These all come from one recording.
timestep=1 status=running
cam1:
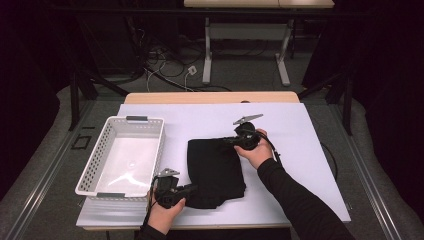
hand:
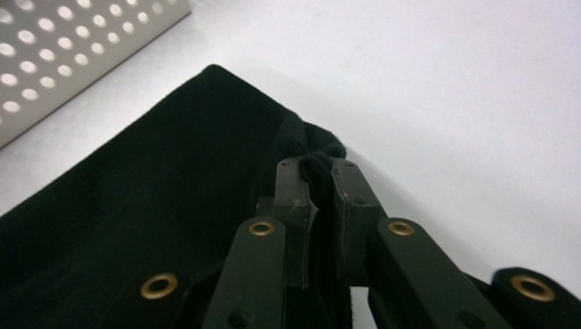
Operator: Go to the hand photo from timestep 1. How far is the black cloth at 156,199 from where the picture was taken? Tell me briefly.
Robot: Close to 171 mm.
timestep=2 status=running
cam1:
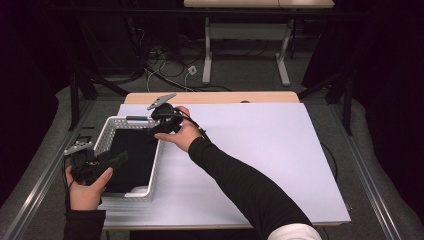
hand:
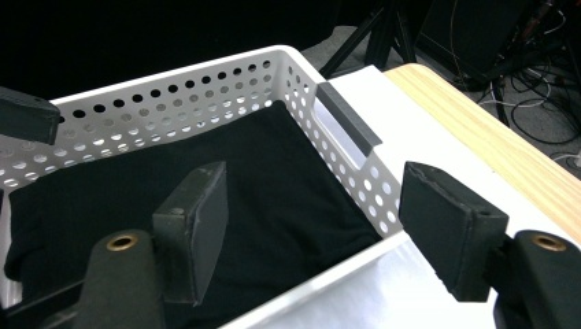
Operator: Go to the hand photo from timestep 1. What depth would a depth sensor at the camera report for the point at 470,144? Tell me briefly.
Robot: About 164 mm.
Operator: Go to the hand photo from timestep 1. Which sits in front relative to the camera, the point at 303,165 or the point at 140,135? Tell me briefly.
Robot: It looks like the point at 303,165 is nearer.
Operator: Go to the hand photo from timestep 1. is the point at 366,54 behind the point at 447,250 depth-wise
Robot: yes
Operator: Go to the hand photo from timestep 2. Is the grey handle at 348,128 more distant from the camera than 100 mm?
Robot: yes
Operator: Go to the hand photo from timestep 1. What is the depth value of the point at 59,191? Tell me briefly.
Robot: The point at 59,191 sits about 174 mm away.
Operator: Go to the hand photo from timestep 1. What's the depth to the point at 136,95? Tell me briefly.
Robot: 235 mm.
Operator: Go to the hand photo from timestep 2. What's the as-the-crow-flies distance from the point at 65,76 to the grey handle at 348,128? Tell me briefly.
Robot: About 952 mm, straight-line.
